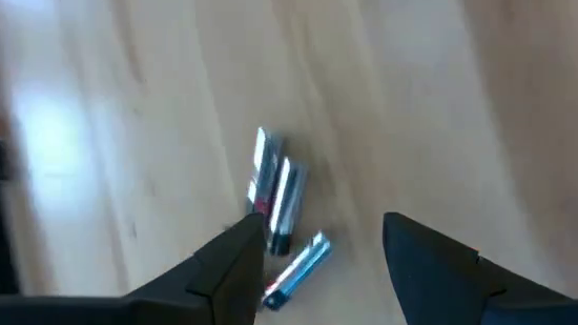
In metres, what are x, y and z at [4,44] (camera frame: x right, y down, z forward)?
(-0.204, -0.085, 0.250)

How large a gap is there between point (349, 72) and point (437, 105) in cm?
4.6

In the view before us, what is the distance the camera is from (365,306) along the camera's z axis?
17.0 cm

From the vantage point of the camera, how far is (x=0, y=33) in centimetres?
25.1

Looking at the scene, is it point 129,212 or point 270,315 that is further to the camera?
point 129,212

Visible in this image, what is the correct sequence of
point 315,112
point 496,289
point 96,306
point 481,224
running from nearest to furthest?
point 96,306
point 496,289
point 481,224
point 315,112

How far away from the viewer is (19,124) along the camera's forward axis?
24.6 centimetres

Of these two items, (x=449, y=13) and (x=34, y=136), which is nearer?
(x=449, y=13)

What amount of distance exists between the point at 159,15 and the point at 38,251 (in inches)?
7.20

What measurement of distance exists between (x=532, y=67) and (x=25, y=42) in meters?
0.31

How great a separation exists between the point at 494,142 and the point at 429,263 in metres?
0.10

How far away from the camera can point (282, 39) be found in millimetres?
185

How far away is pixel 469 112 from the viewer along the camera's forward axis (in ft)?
0.51

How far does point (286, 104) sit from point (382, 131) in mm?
53

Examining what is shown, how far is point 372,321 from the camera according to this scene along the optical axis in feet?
0.56

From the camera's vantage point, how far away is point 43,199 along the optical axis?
0.24m

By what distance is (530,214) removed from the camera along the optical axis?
14.8 cm

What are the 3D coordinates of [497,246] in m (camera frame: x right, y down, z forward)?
(0.096, 0.039, 0.152)

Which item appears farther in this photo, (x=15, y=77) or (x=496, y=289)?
(x=15, y=77)

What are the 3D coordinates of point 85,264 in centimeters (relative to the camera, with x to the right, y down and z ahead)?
(-13.5, 6.8, 22.7)

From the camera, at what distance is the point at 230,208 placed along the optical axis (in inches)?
7.65

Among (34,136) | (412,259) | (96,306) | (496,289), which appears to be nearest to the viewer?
(96,306)

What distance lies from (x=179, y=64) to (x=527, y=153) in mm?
189
